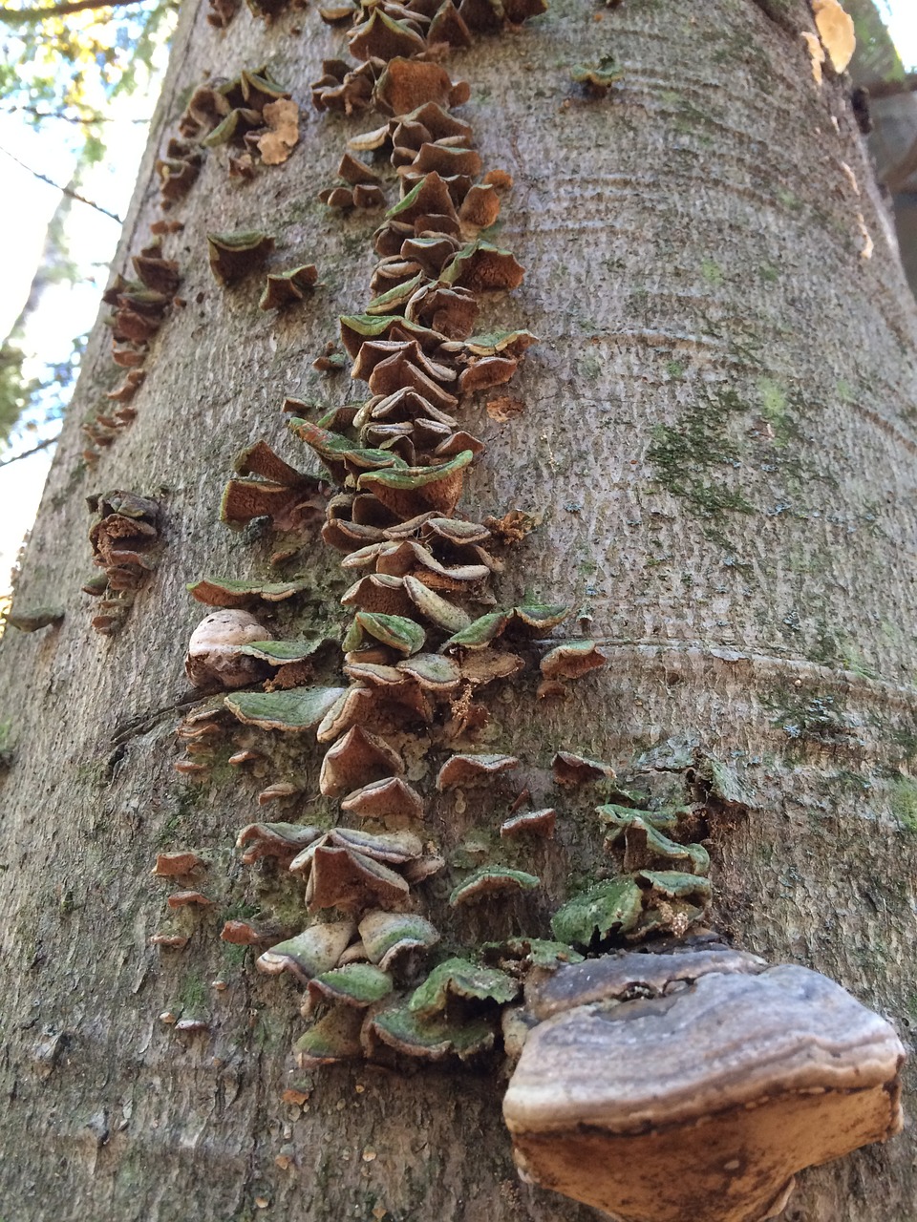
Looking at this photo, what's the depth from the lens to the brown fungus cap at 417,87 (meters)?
About 0.634 meters from the camera.
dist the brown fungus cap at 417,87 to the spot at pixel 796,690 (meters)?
Best guess: 0.348 meters.
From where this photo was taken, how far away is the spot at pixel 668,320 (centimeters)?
About 56.6 centimeters from the camera.
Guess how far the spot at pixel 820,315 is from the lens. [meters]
Looks like 0.604 meters.
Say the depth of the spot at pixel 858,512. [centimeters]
The camera is 54.3 centimeters from the spot at pixel 858,512.
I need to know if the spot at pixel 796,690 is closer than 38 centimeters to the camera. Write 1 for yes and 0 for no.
0
